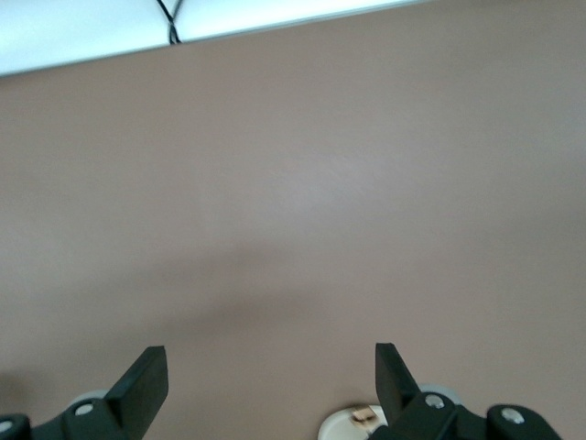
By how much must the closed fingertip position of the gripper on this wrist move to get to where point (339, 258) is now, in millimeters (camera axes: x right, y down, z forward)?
(79, -3, 390)

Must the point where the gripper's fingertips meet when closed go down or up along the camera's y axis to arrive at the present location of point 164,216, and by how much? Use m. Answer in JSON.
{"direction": "up", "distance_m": 0.067}

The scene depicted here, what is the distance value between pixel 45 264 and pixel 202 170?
0.28 meters

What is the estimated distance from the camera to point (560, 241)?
22.39 inches

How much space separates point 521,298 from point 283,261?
15.35 inches

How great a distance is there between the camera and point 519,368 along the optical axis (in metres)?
0.57

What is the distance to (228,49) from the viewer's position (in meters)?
0.54

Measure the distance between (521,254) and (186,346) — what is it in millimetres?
552

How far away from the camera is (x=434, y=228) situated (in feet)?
1.84

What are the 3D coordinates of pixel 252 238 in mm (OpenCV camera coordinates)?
(-66, 27, 547)

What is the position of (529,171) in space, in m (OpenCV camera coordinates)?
(0.376, -0.080, 0.564)

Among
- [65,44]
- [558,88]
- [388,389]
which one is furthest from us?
[558,88]

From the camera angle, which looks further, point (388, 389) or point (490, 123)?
point (490, 123)

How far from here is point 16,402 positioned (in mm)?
536

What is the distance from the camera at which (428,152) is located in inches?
21.92

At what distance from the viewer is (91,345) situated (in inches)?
21.26

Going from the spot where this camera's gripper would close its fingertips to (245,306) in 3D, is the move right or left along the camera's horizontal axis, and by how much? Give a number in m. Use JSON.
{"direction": "left", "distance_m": 0.066}

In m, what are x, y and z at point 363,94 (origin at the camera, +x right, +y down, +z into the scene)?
(0.105, -0.197, 0.550)

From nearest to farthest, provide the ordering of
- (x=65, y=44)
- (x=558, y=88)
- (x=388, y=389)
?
1. (x=388, y=389)
2. (x=65, y=44)
3. (x=558, y=88)

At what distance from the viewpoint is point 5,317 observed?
0.53m

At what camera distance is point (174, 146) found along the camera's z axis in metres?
0.54

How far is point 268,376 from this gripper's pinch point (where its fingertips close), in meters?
0.43

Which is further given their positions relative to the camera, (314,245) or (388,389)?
(314,245)

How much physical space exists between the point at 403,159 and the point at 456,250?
0.17 meters

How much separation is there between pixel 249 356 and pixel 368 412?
0.672 feet

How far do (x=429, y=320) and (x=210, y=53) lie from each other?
0.54m
